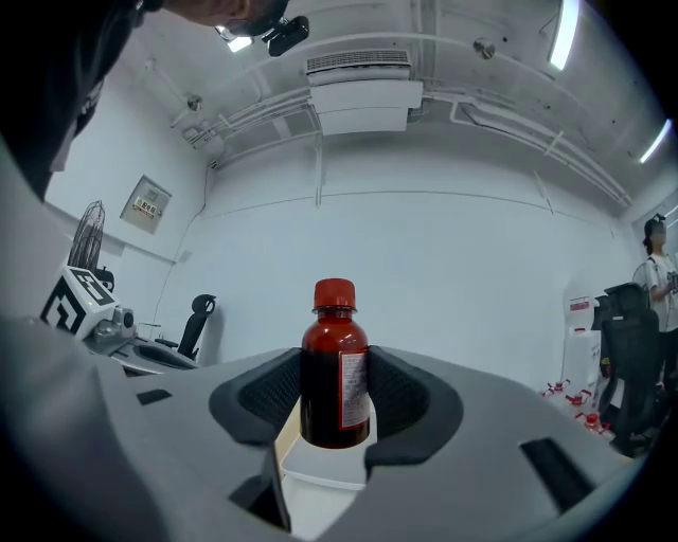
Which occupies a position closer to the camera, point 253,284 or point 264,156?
point 253,284

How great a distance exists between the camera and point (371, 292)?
1024mm

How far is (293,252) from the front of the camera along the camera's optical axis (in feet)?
4.053

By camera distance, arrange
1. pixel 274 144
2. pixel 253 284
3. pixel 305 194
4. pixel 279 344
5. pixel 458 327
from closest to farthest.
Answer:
pixel 458 327
pixel 279 344
pixel 253 284
pixel 305 194
pixel 274 144

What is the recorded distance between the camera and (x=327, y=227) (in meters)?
1.241

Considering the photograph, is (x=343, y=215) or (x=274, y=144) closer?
(x=343, y=215)

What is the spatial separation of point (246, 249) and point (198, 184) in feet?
4.764

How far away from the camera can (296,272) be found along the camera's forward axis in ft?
3.877

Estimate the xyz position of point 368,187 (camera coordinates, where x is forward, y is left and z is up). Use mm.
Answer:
(1283, -261, 690)

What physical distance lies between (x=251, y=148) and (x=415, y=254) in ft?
7.696

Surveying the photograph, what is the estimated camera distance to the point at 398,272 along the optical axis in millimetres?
1026

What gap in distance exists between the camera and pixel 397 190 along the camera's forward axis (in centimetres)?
121.9

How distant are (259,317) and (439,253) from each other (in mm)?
1408

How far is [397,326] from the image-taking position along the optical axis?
92.8 cm

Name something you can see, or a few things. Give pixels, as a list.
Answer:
- small brown bottle [336, 372]

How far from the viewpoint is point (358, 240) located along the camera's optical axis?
1.154 meters

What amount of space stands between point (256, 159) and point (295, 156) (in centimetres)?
59.6

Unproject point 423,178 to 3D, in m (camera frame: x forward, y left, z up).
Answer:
(1.207, -0.752, 0.791)
